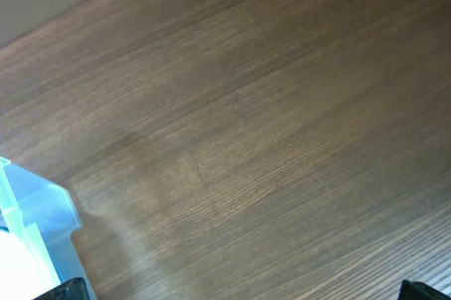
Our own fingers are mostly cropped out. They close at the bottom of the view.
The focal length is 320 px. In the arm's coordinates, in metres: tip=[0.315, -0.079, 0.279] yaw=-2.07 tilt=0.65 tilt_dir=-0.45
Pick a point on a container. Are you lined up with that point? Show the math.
Container: at (3, 207)
Spot straight below the gripper: (261, 260)
Error right in the picture ≈ -0.219 m
Error up in the picture ≈ 0.046 m
Picture right, in the arm's axes = (cos(yaw), sin(yaw)) = (cos(-2.07), sin(-2.07)) = (-0.479, -0.878)
Picture up, in the arm's axes = (-sin(yaw), cos(yaw)) = (0.878, -0.479)
Move = error right * picture right + error up * picture up = -0.219 * (-0.479, -0.878) + 0.046 * (0.878, -0.479) = (0.145, 0.170) m
Target = tip + move = (0.315, -0.079) + (0.145, 0.170) = (0.460, 0.091) m
Length of the move = sqrt(0.145^2 + 0.170^2) = 0.223 m
Lined up (within 0.02 m)? 0.223 >= 0.02, so no
